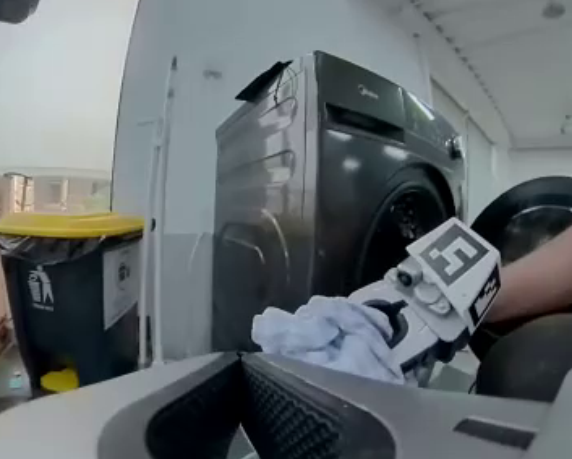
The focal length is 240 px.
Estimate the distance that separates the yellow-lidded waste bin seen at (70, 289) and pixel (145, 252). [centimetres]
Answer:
~21.2 centimetres
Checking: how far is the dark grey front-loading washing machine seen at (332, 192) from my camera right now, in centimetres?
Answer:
~35.8 centimetres
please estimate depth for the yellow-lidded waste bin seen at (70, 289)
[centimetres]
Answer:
~44.6 centimetres
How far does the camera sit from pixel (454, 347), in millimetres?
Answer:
~212 millimetres
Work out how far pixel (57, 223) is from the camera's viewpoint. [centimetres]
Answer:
~40.7 centimetres
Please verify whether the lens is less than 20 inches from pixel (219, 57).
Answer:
No
